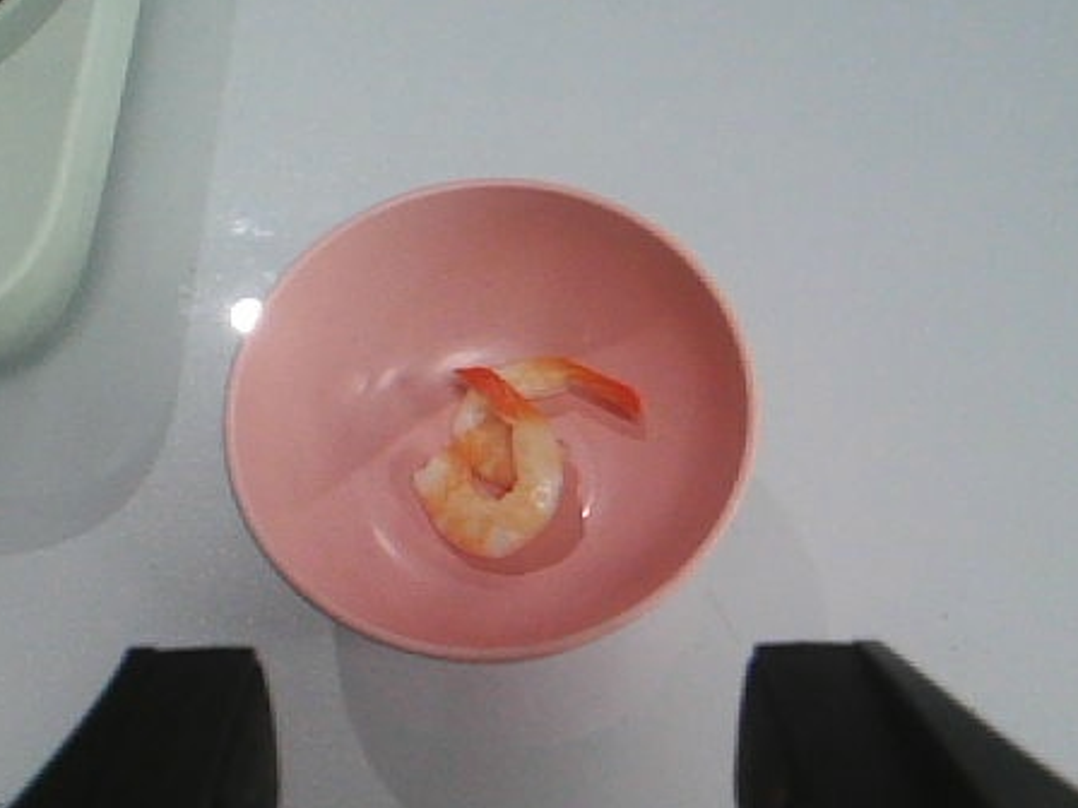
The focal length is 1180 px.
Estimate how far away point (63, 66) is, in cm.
35.7
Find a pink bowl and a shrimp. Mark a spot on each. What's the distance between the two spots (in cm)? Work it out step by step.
Pink bowl: pixel (463, 272), depth ≈ 34.1 cm
Shrimp: pixel (489, 525), depth ≈ 33.1 cm
Gap in the image plane ≈ 7.2 cm
Depth gap = 34.1 - 33.1 = 1.0 cm
Straight-line distance = √(gap in the image plane² + depth gap²) = √(7.2² + 1.0²) = 7.3 cm
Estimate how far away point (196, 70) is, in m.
0.43
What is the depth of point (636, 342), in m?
0.34
